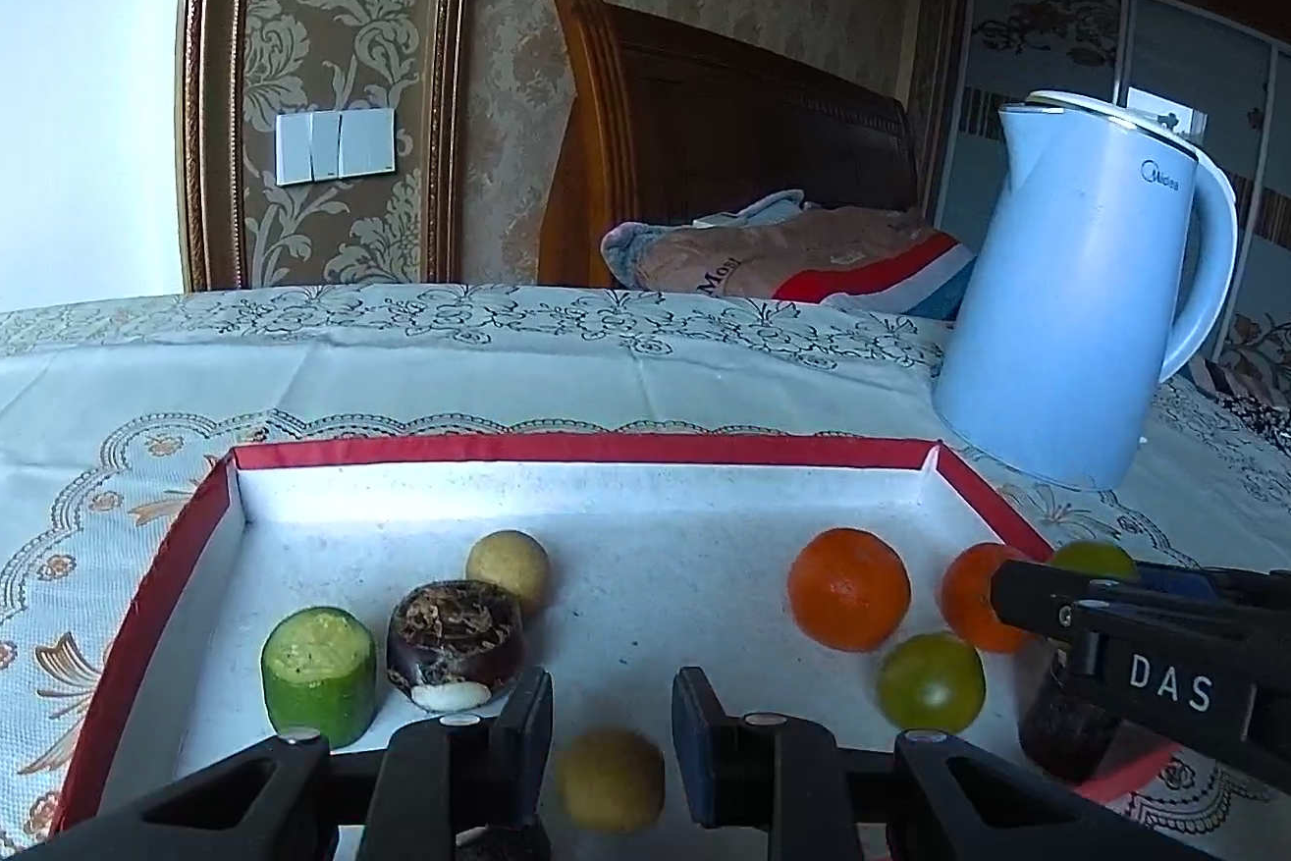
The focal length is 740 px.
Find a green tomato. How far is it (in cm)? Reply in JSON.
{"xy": [931, 683], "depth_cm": 19.7}
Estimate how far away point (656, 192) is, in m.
1.20
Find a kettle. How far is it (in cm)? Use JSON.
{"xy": [1079, 297], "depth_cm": 34.9}
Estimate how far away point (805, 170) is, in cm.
165.0
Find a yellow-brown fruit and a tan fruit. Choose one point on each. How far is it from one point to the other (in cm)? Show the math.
Yellow-brown fruit: pixel (612, 794), depth ≈ 17.1 cm
Tan fruit: pixel (508, 565), depth ≈ 23.4 cm
Offset in the image plane ≈ 6.2 cm
Depth offset = 23.4 - 17.1 = 6.3 cm
Straight-line distance = √(offset in the image plane² + depth offset²) = √(6.2² + 6.3²) = 8.8 cm
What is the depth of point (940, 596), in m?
0.26
